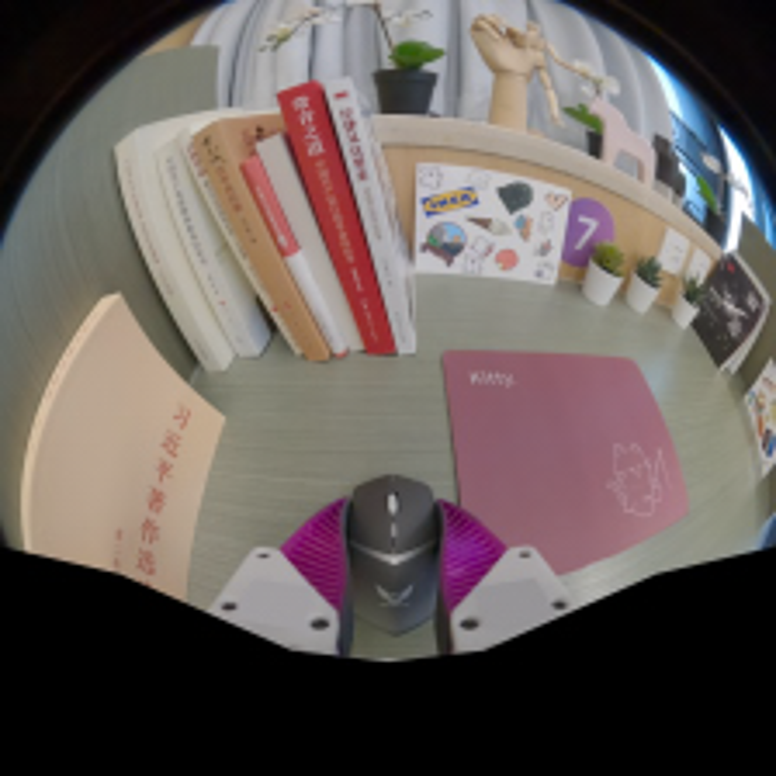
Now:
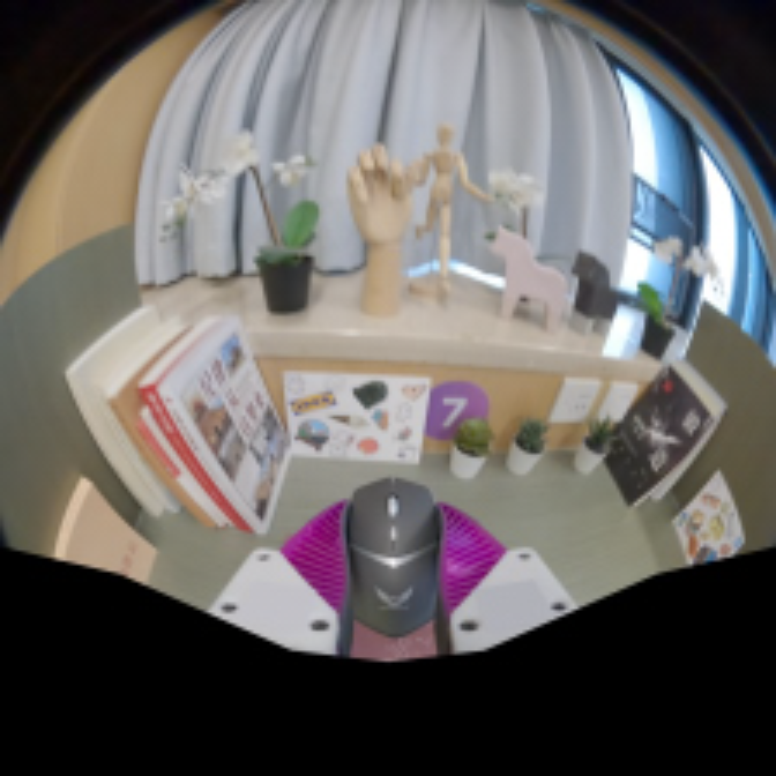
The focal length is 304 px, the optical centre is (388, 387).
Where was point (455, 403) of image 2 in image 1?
[588, 223]
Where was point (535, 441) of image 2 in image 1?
[653, 277]
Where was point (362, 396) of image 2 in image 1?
[506, 198]
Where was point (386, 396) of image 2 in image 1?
[530, 201]
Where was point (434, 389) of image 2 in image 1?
[573, 203]
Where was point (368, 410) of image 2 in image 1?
[512, 215]
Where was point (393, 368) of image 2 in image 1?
[536, 173]
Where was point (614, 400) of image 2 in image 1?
[697, 264]
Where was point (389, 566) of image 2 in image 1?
moved
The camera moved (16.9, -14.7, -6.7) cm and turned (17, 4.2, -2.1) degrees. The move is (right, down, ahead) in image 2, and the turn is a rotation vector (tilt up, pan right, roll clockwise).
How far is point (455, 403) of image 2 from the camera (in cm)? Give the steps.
Same point in image 1: (588, 223)
Lens distortion: too large to triangulate
Depth ≈ 45.9 cm
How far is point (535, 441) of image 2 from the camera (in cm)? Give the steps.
Same point in image 1: (653, 277)
Lens distortion: too large to triangulate
Depth ≈ 44.7 cm
